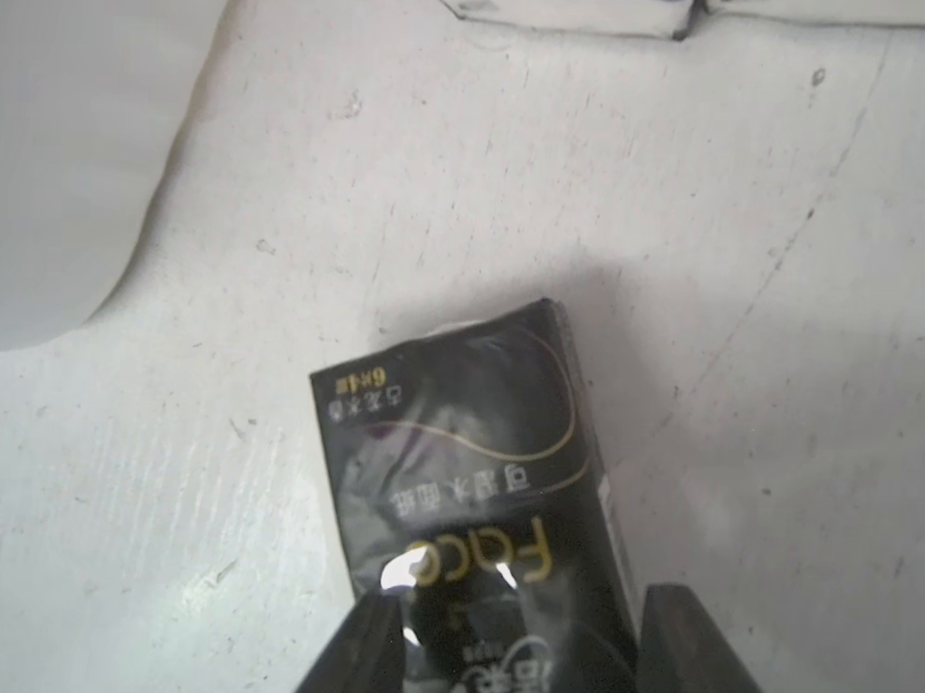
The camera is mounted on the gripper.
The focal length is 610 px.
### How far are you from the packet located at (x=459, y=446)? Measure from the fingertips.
About 2.6 cm from the packet located at (x=459, y=446).

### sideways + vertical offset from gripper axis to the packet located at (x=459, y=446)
Go 0.3 cm to the left and 2.5 cm up.

